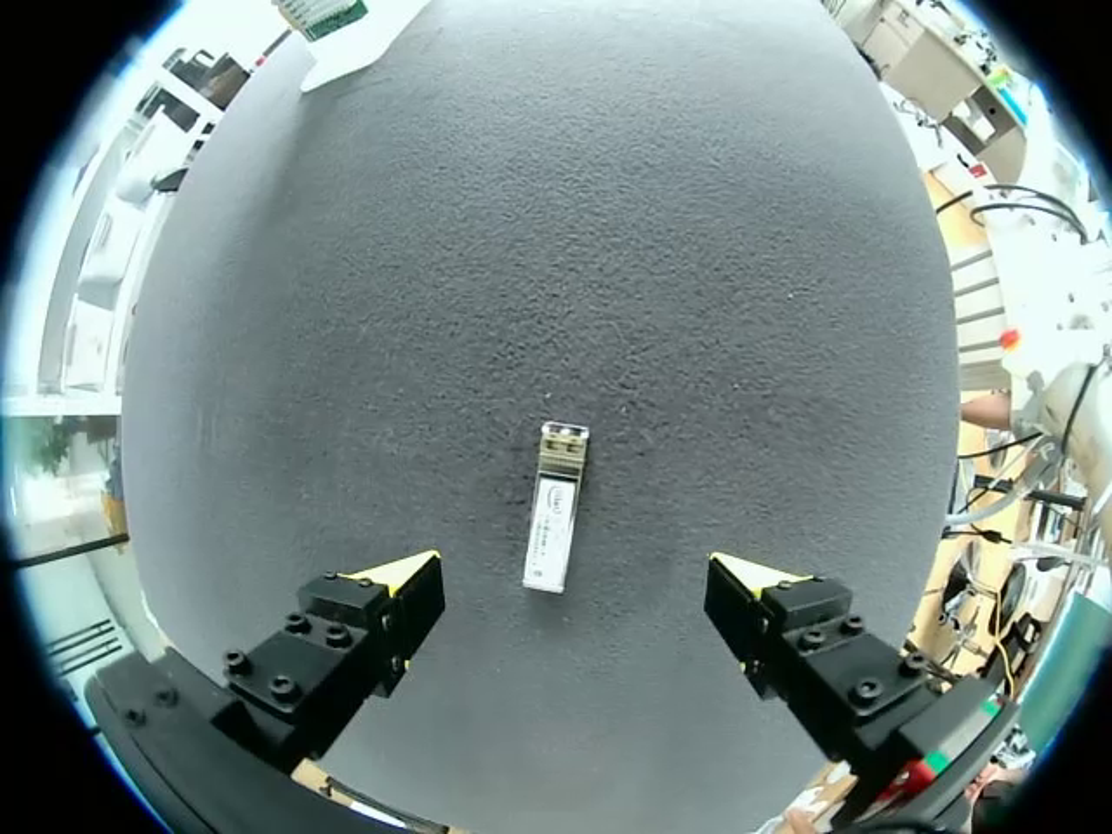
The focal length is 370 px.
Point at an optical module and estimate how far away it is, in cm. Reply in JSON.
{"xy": [553, 530], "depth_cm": 11.1}
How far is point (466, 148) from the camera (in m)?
0.121
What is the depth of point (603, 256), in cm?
11.8
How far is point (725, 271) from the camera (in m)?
0.115
